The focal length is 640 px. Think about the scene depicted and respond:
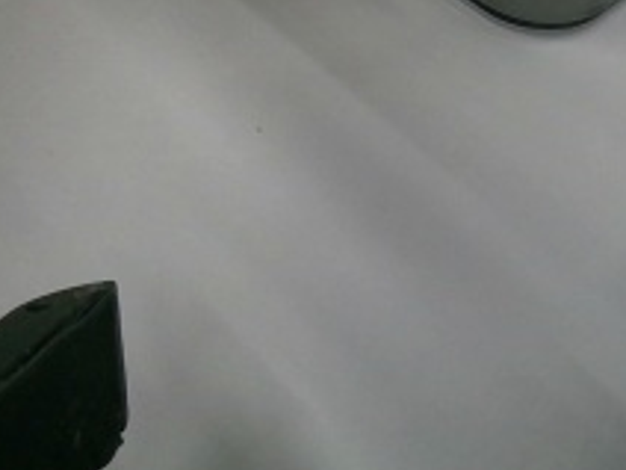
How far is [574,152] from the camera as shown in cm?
13.5

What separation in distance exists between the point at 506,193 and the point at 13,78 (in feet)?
0.38

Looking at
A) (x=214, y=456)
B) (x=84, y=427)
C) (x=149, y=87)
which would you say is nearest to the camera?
(x=84, y=427)

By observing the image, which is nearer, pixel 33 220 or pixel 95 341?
pixel 95 341

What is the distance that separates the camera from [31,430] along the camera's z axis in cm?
6.8

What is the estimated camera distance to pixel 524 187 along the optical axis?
131 mm

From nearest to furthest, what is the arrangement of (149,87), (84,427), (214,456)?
(84,427), (214,456), (149,87)

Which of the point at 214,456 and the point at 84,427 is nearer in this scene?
the point at 84,427

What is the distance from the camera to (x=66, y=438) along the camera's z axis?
74 millimetres

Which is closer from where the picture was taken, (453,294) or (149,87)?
(453,294)

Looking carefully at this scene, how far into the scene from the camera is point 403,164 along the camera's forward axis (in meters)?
0.14

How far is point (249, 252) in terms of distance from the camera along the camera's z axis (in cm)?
12.8

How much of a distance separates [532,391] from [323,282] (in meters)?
0.04

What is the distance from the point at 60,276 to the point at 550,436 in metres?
0.10

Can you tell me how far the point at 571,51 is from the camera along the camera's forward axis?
0.491 feet

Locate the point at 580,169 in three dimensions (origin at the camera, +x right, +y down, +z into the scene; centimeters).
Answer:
(5.7, -1.4, 13.2)

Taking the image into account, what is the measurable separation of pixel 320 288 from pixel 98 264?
4.4 centimetres

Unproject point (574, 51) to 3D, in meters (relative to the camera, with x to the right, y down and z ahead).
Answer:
(0.063, -0.044, 0.150)

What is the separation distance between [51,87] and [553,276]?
4.71 inches

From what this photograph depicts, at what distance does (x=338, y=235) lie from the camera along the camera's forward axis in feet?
0.42

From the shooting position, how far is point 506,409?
108mm

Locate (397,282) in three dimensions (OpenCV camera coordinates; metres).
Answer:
(0.016, 0.009, 0.122)

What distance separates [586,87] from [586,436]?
0.08 m
